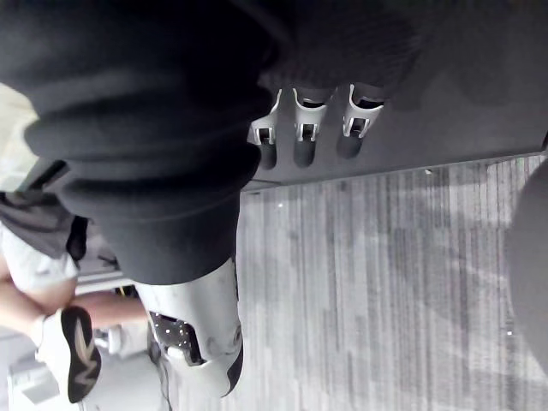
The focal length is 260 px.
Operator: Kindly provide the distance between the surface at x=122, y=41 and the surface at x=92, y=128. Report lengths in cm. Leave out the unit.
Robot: 2.3
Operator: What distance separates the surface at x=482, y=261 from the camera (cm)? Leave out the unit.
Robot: 49.7
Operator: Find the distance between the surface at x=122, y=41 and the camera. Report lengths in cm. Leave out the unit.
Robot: 6.4
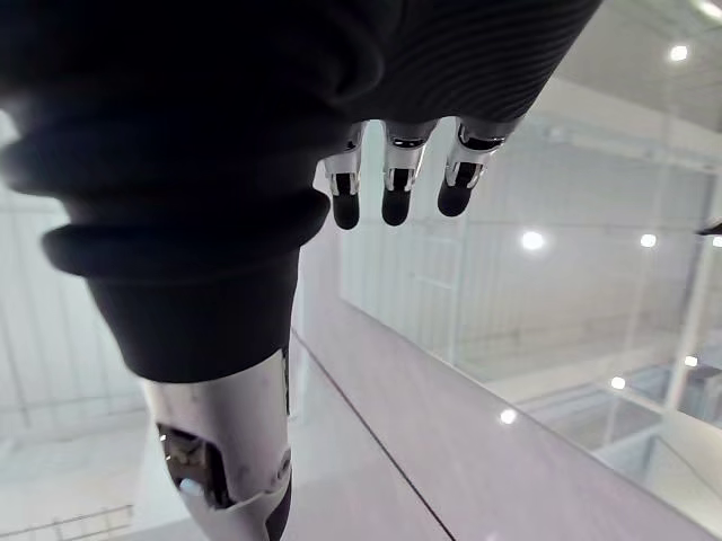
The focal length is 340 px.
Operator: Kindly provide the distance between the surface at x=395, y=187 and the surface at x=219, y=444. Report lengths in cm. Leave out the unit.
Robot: 14.3
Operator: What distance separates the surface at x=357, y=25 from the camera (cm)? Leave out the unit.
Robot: 6.1
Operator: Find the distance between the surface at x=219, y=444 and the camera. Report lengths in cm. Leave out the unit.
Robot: 7.1
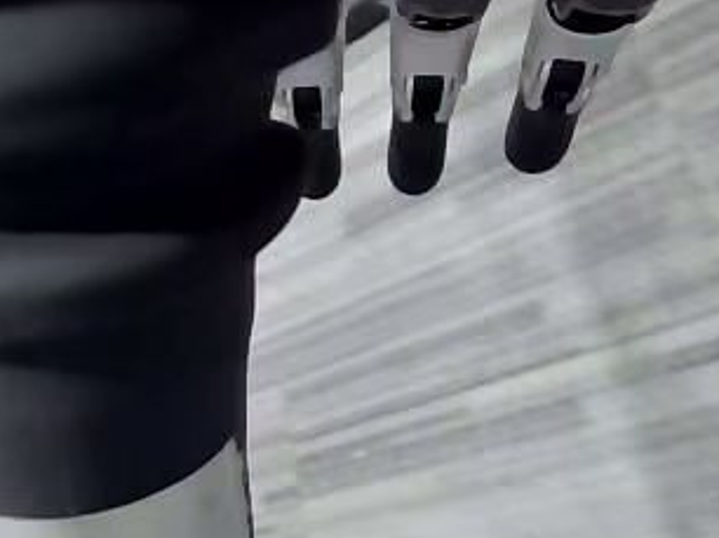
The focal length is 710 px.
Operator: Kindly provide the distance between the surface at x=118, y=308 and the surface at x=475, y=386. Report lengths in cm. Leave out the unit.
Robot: 72.2
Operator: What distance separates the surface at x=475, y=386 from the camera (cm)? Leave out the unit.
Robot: 75.1
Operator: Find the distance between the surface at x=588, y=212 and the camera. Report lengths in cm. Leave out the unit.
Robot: 74.4
